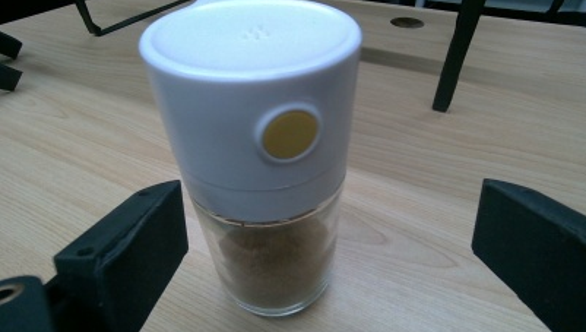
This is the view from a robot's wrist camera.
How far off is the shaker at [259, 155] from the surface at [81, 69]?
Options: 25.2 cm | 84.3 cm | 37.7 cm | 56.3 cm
37.7 cm
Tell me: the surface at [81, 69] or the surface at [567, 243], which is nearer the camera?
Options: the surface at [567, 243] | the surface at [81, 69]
the surface at [567, 243]
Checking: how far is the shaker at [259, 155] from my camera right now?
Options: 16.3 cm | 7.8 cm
7.8 cm
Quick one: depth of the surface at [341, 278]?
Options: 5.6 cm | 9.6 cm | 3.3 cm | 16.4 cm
16.4 cm
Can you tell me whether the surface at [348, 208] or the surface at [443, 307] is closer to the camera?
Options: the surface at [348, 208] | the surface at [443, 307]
the surface at [443, 307]
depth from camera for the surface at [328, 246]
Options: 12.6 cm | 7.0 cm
12.6 cm
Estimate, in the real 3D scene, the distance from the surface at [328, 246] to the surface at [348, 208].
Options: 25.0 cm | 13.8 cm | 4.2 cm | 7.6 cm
7.6 cm
